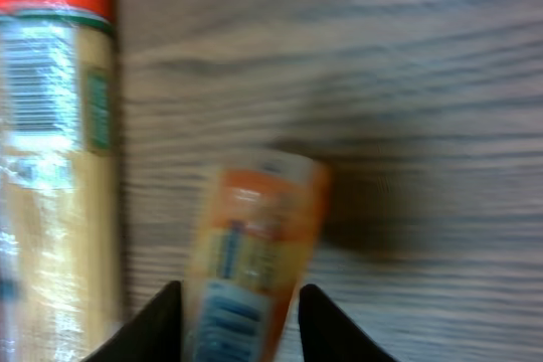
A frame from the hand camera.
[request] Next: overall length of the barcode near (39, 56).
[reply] 1.7 inches, roughly.
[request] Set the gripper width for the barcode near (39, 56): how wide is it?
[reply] About 1.0 inches.
